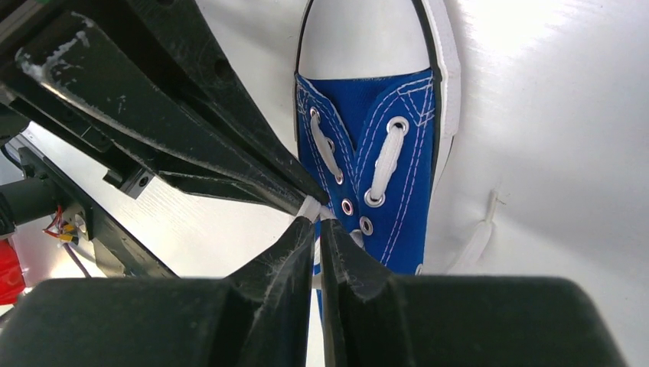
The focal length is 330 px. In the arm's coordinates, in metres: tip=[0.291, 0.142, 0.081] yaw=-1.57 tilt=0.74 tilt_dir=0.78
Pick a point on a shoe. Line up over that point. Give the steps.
Shoe: at (377, 70)
Where the gripper would land: (348, 199)
Gap right in the image ~ 0.013 m
Gap up in the image ~ 0.065 m
Image right, in the arm's axes = (cos(yaw), sin(yaw)) = (cos(-1.57), sin(-1.57)) = (0.001, -1.000)
Image up, in the arm's axes = (-sin(yaw), cos(yaw)) = (1.000, 0.001)
Move = gap right * image right + gap up * image up = 0.013 * (0.001, -1.000) + 0.065 * (1.000, 0.001) = (0.065, -0.013) m
New position = tip + move = (0.291, 0.142) + (0.065, -0.013) = (0.356, 0.129) m
Length of the move = sqrt(0.065**2 + (-0.013)**2) = 0.066 m
Lined up to begin with (within 0.02 m)? 0.066 >= 0.02, so no
